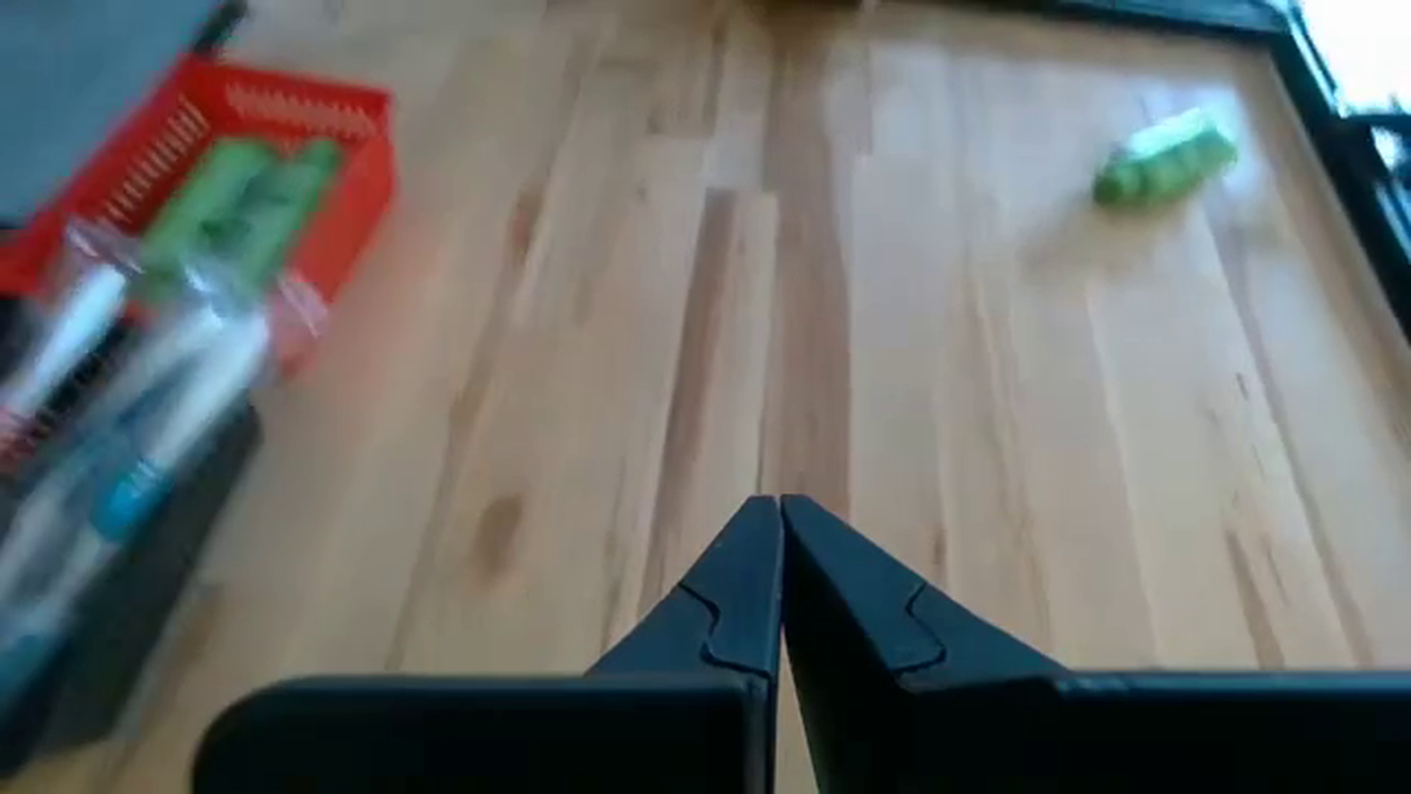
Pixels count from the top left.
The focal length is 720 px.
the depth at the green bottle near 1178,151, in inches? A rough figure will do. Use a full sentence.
The z-distance from the camera to the green bottle near 1178,151 is 17 in.

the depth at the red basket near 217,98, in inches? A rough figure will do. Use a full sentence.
The z-distance from the camera to the red basket near 217,98 is 15 in.

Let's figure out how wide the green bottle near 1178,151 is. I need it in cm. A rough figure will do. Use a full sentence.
The physical width of the green bottle near 1178,151 comes out to 5 cm.

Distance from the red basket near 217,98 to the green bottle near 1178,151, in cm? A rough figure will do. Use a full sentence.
A straight line from the green bottle near 1178,151 to the red basket near 217,98 would be 55 cm long.

